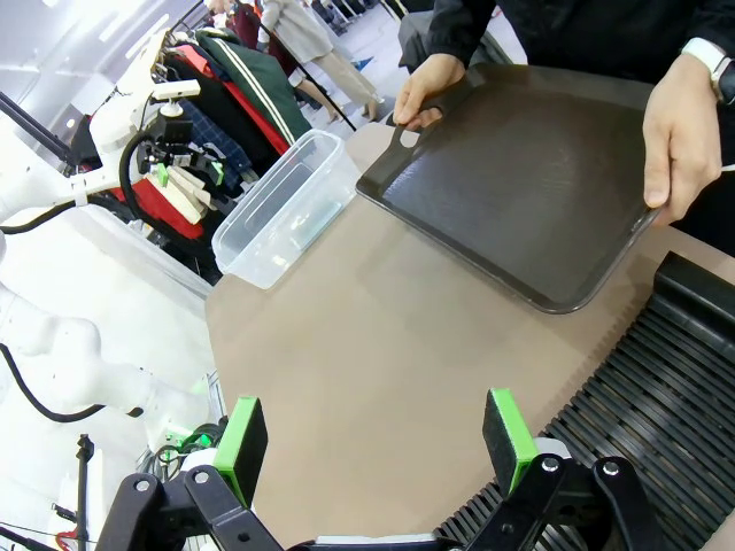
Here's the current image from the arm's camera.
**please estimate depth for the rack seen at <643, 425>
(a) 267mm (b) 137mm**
(a) 267mm

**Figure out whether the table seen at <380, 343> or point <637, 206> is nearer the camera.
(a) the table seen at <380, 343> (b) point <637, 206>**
(b) point <637, 206>

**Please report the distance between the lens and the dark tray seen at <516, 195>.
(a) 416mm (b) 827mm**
(a) 416mm

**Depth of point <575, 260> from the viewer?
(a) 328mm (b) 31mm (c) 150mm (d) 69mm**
(a) 328mm

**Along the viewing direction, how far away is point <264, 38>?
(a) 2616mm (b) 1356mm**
(a) 2616mm

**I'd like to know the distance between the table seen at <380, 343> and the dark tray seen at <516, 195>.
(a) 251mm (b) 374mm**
(a) 251mm

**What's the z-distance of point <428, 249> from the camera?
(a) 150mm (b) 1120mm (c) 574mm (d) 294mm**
(c) 574mm

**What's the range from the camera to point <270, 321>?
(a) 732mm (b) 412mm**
(a) 732mm

